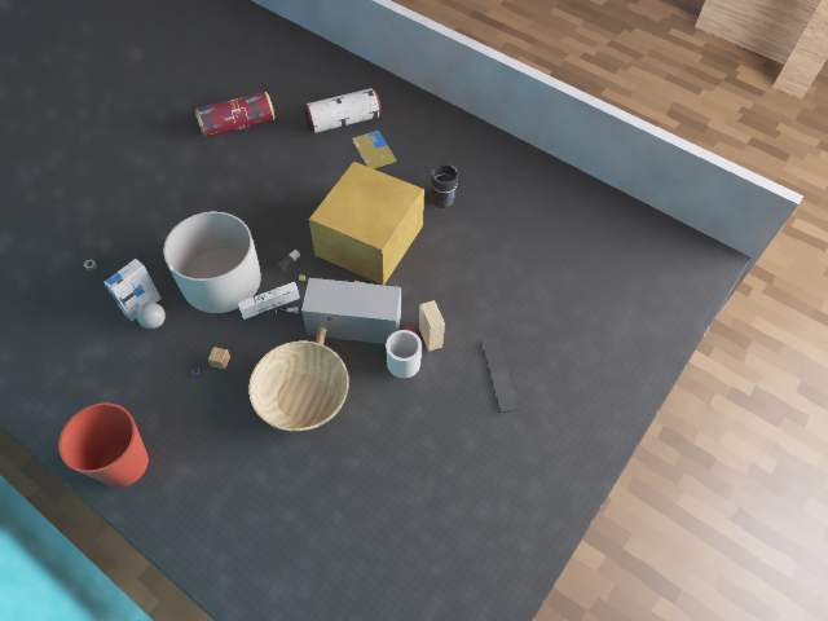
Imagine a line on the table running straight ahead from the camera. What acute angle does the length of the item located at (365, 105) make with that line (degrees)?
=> 67°
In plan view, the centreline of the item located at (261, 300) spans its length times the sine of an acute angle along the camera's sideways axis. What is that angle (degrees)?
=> 62°
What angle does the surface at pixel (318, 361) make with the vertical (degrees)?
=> 42°
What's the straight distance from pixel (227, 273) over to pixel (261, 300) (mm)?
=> 75 millimeters
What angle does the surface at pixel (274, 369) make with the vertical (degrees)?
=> 42°
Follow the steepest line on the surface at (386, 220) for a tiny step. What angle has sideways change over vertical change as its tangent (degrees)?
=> 90°
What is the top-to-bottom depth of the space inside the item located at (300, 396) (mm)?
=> 39 millimeters
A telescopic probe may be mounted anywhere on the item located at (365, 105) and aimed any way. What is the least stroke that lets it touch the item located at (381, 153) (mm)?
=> 25 millimeters
